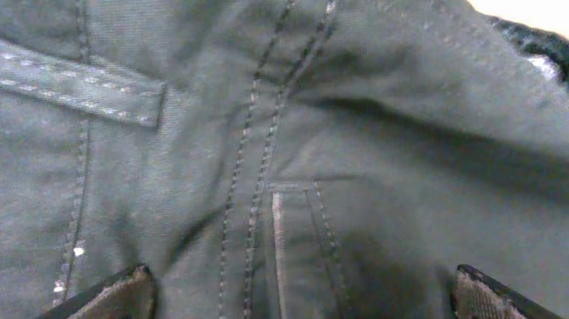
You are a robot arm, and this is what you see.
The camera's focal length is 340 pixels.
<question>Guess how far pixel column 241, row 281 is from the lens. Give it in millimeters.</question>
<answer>~104 mm</answer>
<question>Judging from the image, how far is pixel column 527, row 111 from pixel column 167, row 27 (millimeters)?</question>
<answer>~133 mm</answer>
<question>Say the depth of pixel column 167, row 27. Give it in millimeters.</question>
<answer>~104 mm</answer>
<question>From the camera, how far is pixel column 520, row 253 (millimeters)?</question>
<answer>~139 mm</answer>
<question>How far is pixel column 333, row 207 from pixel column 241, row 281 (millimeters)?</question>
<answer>~39 mm</answer>
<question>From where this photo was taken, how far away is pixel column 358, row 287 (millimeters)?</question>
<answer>~113 mm</answer>
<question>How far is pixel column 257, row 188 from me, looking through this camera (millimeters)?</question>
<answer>~111 mm</answer>
